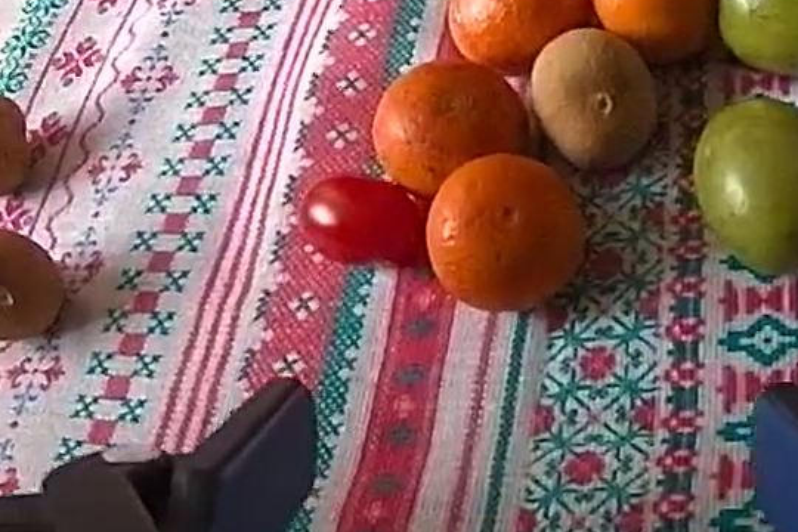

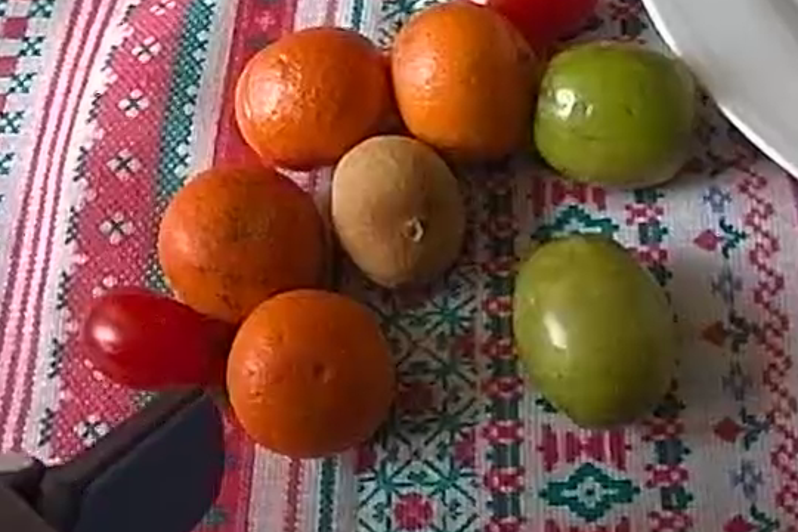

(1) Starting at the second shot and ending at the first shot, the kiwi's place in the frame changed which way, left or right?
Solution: right
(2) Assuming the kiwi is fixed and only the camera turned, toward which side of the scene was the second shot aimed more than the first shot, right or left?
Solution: right
